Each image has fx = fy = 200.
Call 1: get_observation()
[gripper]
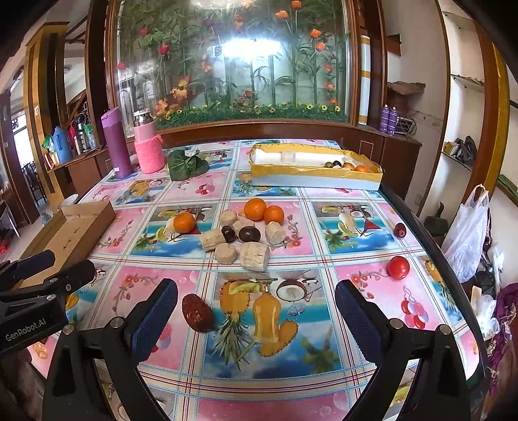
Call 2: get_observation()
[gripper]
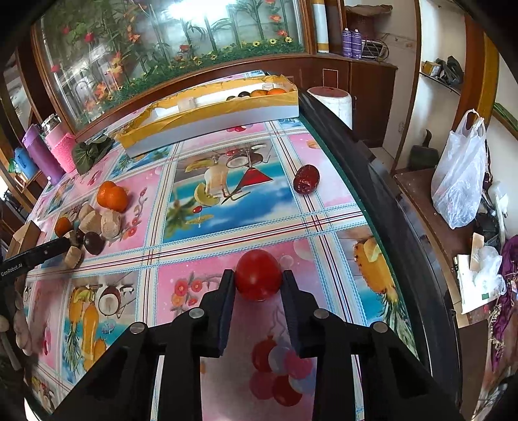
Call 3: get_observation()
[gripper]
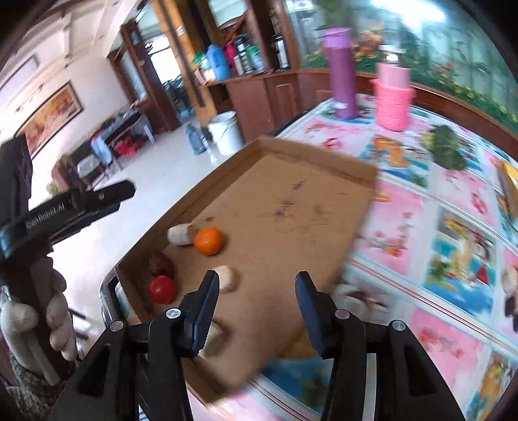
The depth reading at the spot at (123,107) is 126.9 inches.
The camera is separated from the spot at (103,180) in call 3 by 109.6 inches.
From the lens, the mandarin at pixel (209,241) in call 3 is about 8.3 inches away.
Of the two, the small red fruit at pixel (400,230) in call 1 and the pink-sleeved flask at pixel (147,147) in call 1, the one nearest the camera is the small red fruit.
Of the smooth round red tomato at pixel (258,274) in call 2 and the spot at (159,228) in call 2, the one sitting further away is the spot at (159,228) in call 2.
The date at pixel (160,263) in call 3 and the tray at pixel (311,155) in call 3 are 9.7 inches apart.
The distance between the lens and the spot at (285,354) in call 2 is 3.9 inches.
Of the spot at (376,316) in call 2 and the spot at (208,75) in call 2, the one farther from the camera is the spot at (208,75) in call 2.
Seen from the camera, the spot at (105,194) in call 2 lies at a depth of 7.6 inches.
